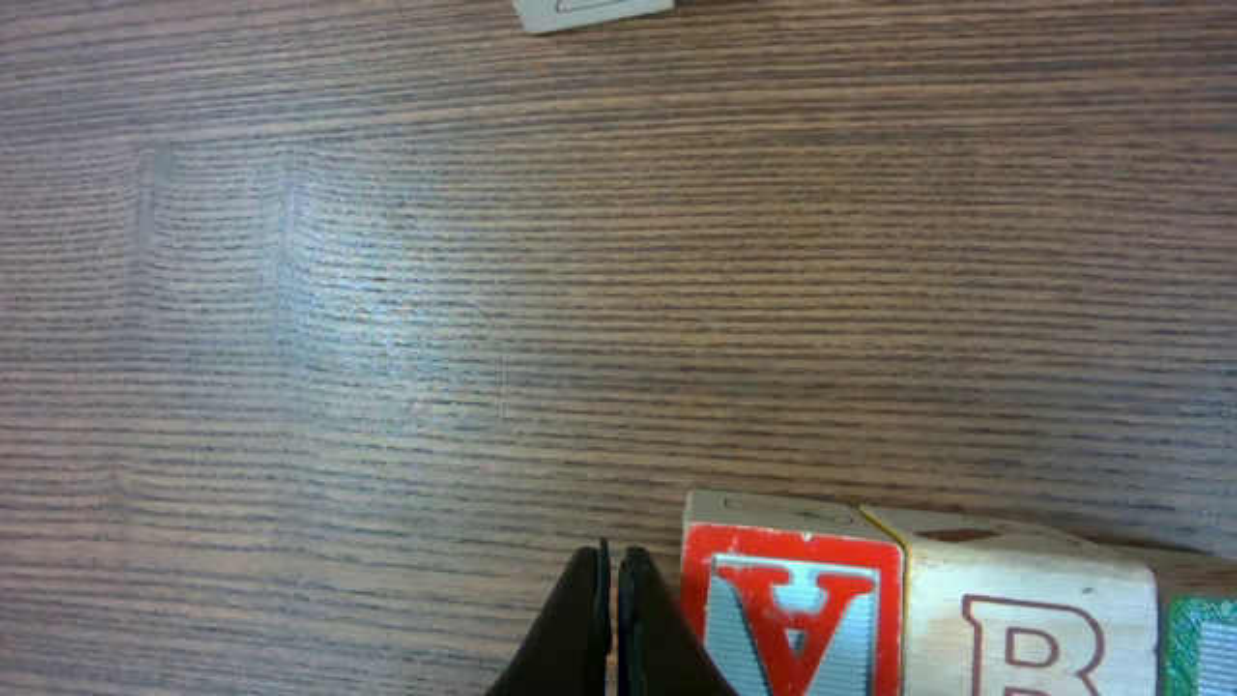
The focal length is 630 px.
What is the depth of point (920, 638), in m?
0.080
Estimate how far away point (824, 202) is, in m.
0.118
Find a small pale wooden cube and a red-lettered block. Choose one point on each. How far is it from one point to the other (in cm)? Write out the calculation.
Small pale wooden cube: at (1033, 615), depth: about 7.8 cm
Red-lettered block: at (793, 567), depth: about 8.3 cm
Difference in the image plane: about 2.9 cm
Depth difference = 8.3 - 7.8 = 0.5 cm
Total distance = sqrt(difference in the image plane^2 + depth difference^2) = sqrt(2.9^2 + 0.5^2) = 2.9 cm
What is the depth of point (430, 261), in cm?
12.8
